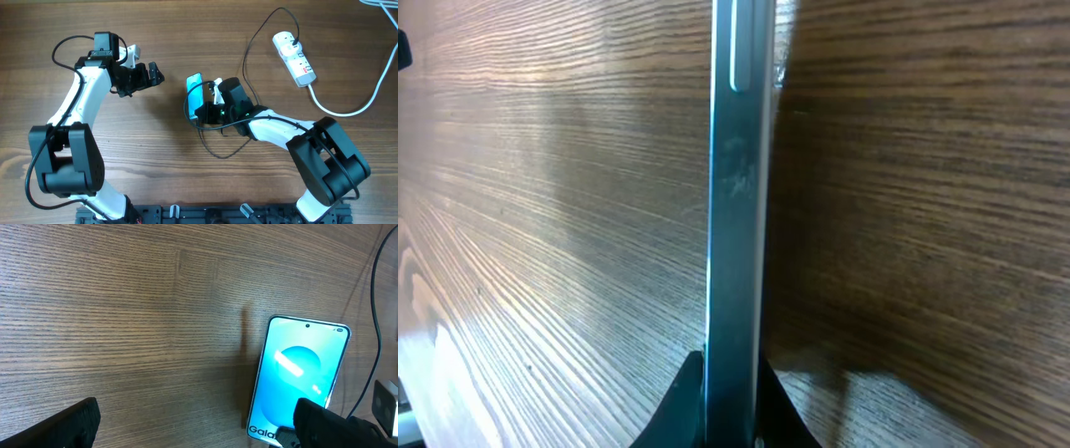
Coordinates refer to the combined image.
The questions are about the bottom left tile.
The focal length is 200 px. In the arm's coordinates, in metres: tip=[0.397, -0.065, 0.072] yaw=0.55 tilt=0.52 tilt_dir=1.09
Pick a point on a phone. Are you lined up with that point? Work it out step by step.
Phone: pixel (298, 379)
Going straight down, the gripper lands at: (153, 358)
Error right in the picture ≈ 0.134 m
Error up in the picture ≈ -0.028 m
Picture right, in the arm's axes = (cos(yaw), sin(yaw)) = (cos(0.55), sin(0.55)) = (0.853, 0.523)
Picture up, in the arm's axes = (-sin(yaw), cos(yaw)) = (-0.523, 0.853)
Move = error right × picture right + error up × picture up = 0.134 × (0.853, 0.523) + (-0.028) × (-0.523, 0.853) = (0.129, 0.046) m
New position = tip + move = (0.397, -0.065) + (0.129, 0.046) = (0.526, -0.019) m
Distance to move = √(0.129² + 0.046²) = 0.137 m
Lined up (within 0.02 m)? 0.137 ≥ 0.02, so no
